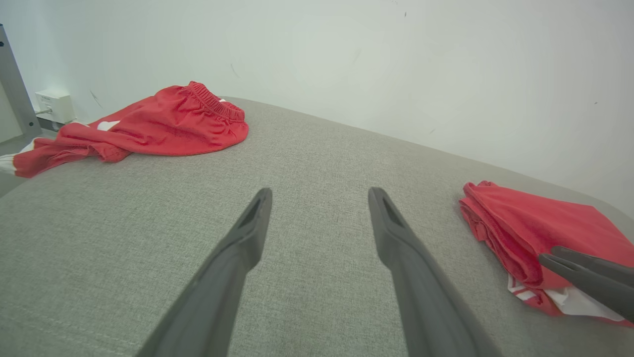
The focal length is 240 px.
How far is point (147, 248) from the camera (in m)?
0.201
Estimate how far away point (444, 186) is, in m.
0.356
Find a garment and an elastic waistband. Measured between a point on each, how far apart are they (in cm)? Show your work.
Garment: pixel (522, 222), depth ≈ 27.0 cm
Elastic waistband: pixel (221, 108), depth ≈ 32.4 cm
Offset in the image plane ≈ 40.0 cm
Depth offset = 32.4 - 27.0 = 5.4 cm
Straight-line distance = √(offset in the image plane² + depth offset²) = √(40.0² + 5.4²) = 40.4 cm
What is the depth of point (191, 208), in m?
0.236
